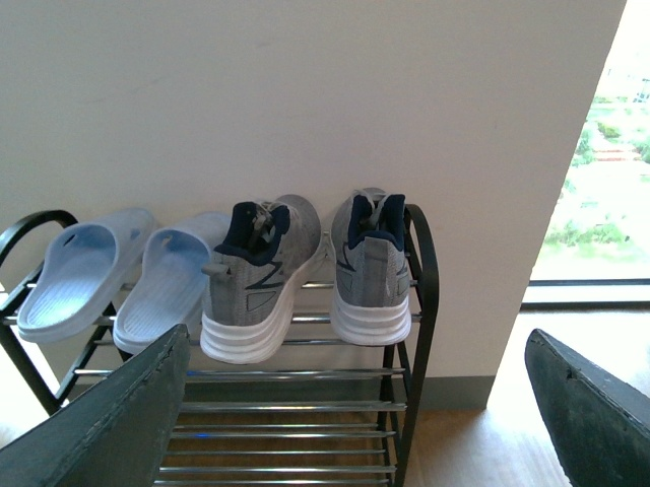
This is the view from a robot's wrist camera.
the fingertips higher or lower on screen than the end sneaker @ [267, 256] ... lower
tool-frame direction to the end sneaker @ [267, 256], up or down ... down
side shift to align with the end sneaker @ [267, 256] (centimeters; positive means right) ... -6.0
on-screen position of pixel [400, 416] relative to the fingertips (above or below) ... below
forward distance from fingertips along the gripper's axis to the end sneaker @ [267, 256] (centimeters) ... 23.4
